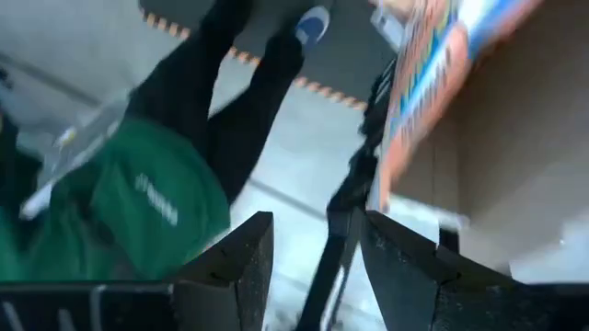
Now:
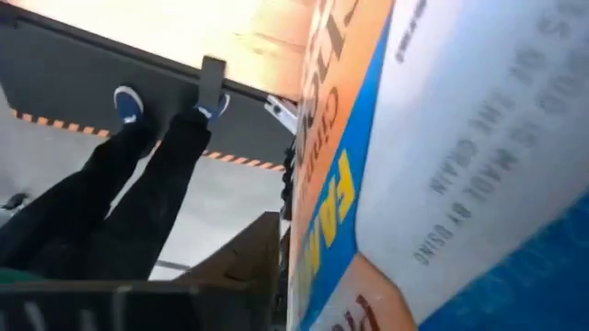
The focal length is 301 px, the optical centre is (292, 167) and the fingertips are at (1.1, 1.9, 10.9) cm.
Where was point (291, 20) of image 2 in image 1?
out of view
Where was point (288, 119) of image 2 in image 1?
[394, 28]
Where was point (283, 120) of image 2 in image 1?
[388, 32]
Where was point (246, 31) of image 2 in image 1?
out of view
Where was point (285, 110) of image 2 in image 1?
[393, 19]
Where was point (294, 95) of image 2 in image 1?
[403, 6]
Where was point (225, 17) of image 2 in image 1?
out of view
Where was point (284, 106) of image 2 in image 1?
[393, 15]
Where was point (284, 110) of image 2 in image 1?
[392, 19]
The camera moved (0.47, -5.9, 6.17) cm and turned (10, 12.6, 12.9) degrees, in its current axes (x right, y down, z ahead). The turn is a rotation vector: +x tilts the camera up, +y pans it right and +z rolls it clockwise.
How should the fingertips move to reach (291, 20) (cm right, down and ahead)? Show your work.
Same point in image 1: out of view, so can't triangulate
Depth ≈ 30.5 cm
Right of the camera = (x - centre x) * depth / focal length = (291 - 292) * 30.5 / 301 = -0.1 cm
Down from the camera = (y - centre y) * depth / focal length = (20 - 167) * 30.5 / 301 = -14.9 cm
Offset = (right, down, depth) - fingertips = (-0.1, -14.9, 30.5) - (1.1, 1.9, 10.9) = (-1.2, -16.8, 19.6) cm
Between the fingers? no
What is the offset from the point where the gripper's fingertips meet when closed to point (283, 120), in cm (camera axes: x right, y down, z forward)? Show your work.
Same point in image 1: (388, 32)
Lens distortion: small, but the shift is too small to rely on once the turn is undone
Depth ≈ 35.8 cm
Right of the camera = (x - centre x) * depth / focal length = (283 - 292) * 35.8 / 301 = -1.1 cm
Down from the camera = (y - centre y) * depth / focal length = (120 - 167) * 35.8 / 301 = -5.6 cm
Offset = (right, down, depth) - fingertips = (-1.1, -5.6, 35.8) - (1.1, 1.9, 10.9) = (-2.2, -7.5, 24.9) cm
Between the fingers? no
